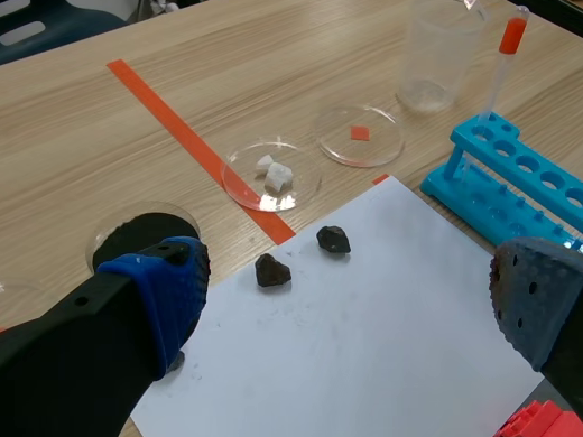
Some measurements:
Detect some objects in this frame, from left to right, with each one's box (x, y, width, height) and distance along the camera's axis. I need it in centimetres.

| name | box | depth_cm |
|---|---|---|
| clear petri dish | [85, 201, 116, 71] | 36.9 |
| dark rock | [92, 213, 108, 57] | 36.7 |
| orange tape strip | [108, 61, 187, 183] | 38.0 |
| clear petri dish | [222, 137, 100, 75] | 40.9 |
| dark rock | [255, 253, 37, 34] | 33.3 |
| white rock | [256, 155, 19, 20] | 40.6 |
| white rock | [265, 162, 28, 31] | 39.8 |
| clear petri dish | [315, 105, 90, 63] | 45.7 |
| dark rock | [316, 226, 35, 27] | 35.5 |
| red plastic square | [351, 125, 19, 16] | 46.1 |
| test tube with orange cap | [462, 6, 68, 176] | 30.7 |

